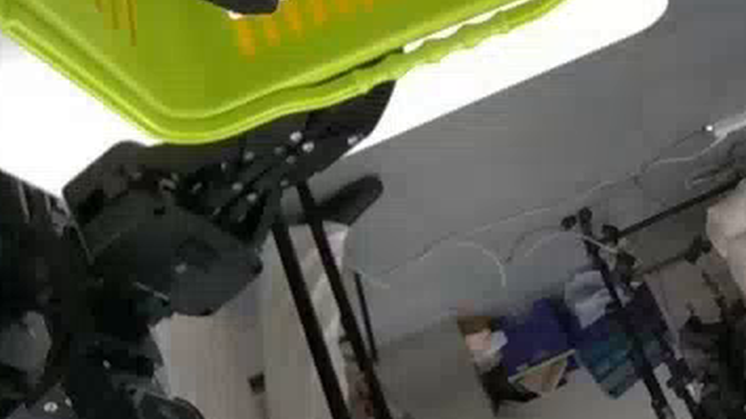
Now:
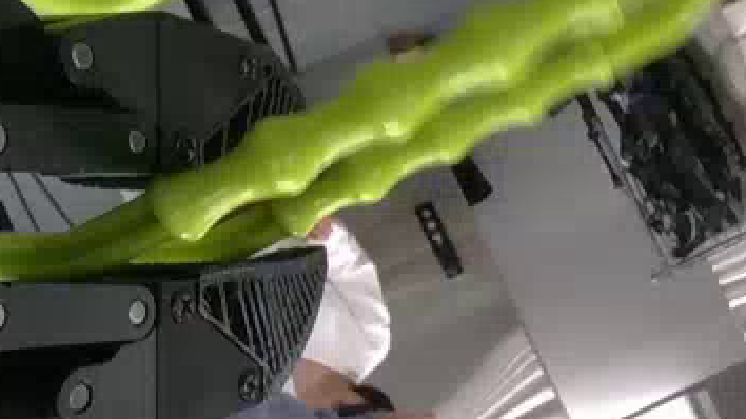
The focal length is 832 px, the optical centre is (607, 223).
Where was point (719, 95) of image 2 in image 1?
out of view
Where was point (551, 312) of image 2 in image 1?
out of view
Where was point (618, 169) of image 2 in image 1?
out of view
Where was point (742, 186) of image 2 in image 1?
out of view
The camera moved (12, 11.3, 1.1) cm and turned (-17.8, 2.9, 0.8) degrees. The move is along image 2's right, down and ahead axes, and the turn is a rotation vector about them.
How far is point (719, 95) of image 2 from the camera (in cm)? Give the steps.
In image 1: out of view, so can't triangulate
Estimated depth ~ 347.4 cm
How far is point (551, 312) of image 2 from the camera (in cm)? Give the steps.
In image 1: out of view, so can't triangulate
Estimated depth ~ 515.1 cm
